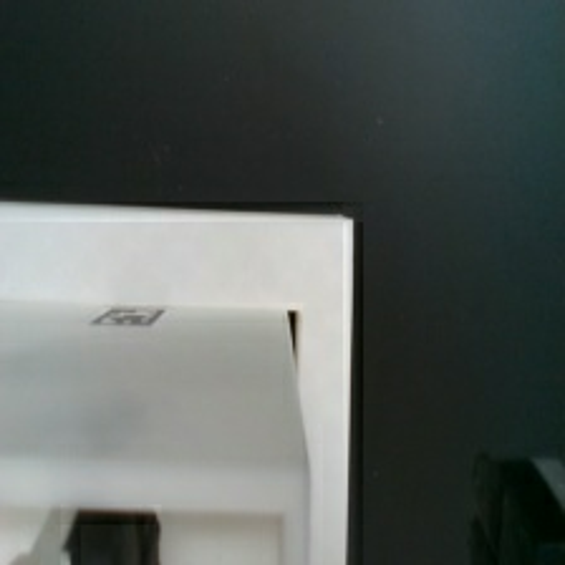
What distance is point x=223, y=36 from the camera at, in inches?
7 inches
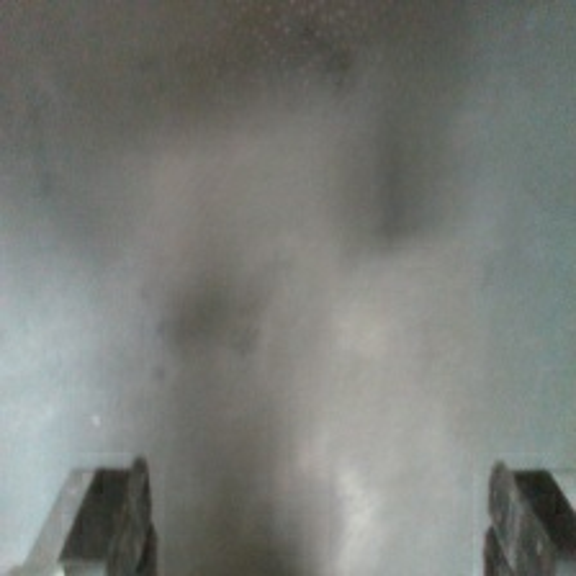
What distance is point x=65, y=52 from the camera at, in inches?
3 inches
